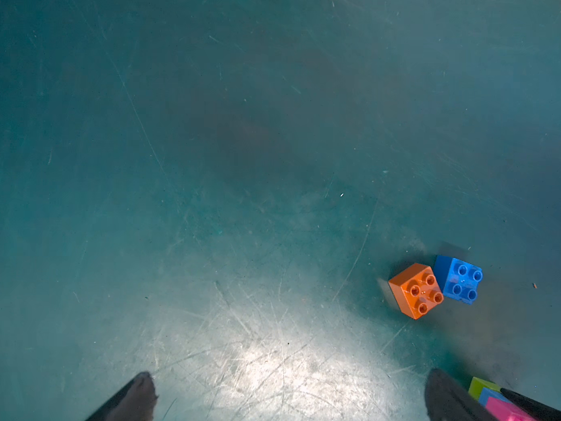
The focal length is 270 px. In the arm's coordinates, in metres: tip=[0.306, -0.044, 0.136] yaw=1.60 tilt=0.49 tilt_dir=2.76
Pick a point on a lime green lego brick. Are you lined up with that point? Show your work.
Lime green lego brick: pixel (478, 383)
Where the gripper would land: (257, 279)
Error right in the picture ≈ 0.200 m
Error up in the picture ≈ -0.098 m
Picture right, in the arm's axes = (cos(yaw), sin(yaw)) = (cos(1.60), sin(1.60)) = (-0.029, 1.000)
Picture up, in the arm's axes = (-sin(yaw), cos(yaw)) = (-1.000, -0.029)
Move = error right · picture right + error up · picture up = 0.200 · (-0.029, 1.000) + (-0.098) · (-1.000, -0.029) = (0.092, 0.203) m
Goal = tip + move = (0.306, -0.044) + (0.092, 0.203) = (0.398, 0.159) m
Distance to move = √(0.092² + 0.203²) = 0.223 m
Lined up (within 0.02 m)? 0.223 ≥ 0.02, so no
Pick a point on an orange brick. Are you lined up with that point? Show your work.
Orange brick: pixel (416, 290)
Where the gripper would land: (257, 279)
Error right in the picture ≈ 0.128 m
Error up in the picture ≈ -0.011 m
Picture right, in the arm's axes = (cos(yaw), sin(yaw)) = (cos(1.60), sin(1.60)) = (-0.029, 1.000)
Picture up, in the arm's axes = (-sin(yaw), cos(yaw)) = (-1.000, -0.029)
Move = error right · picture right + error up · picture up = 0.128 · (-0.029, 1.000) + (-0.011) · (-1.000, -0.029) = (0.007, 0.128) m
Goal = tip + move = (0.306, -0.044) + (0.007, 0.128) = (0.313, 0.084) m
Distance to move = √(0.007² + 0.128²) = 0.128 m
Lined up (within 0.02 m)? 0.128 ≥ 0.02, so no
